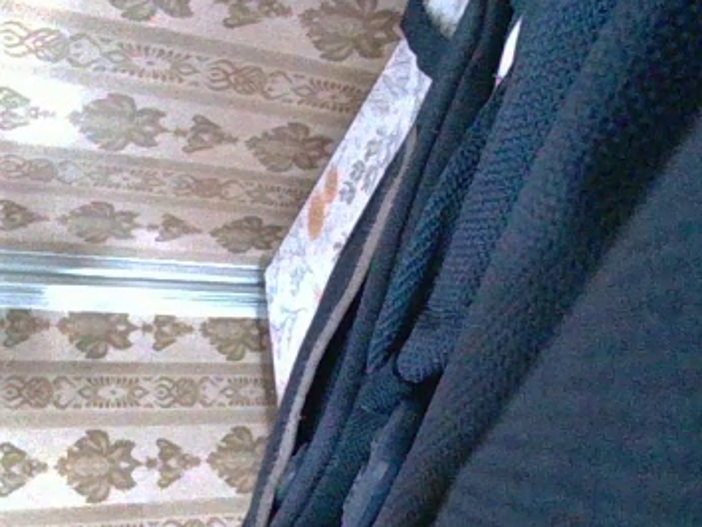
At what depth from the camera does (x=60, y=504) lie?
682 mm

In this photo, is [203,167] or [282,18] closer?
[282,18]

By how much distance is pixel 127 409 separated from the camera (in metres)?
0.74

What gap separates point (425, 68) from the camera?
18.82 inches

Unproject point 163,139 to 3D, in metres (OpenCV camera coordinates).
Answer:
(-0.148, -0.097, 0.636)

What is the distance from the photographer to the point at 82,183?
0.68m

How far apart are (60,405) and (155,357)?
100 mm

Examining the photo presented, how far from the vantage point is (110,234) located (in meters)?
0.75

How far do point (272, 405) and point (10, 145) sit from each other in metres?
0.35

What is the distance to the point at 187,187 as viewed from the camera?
696 mm

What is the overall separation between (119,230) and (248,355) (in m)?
0.18

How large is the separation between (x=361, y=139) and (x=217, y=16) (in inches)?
5.03

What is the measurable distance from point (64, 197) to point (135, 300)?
0.14 meters

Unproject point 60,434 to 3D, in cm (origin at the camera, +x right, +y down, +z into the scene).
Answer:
(-26.5, 15.8, 71.2)

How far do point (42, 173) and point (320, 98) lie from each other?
0.790ft

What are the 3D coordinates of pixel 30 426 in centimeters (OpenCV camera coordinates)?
(-28.9, 14.9, 70.5)

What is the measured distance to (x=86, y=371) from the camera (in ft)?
2.45

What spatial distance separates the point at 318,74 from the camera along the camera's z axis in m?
0.59

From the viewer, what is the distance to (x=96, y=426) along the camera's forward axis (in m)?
0.73
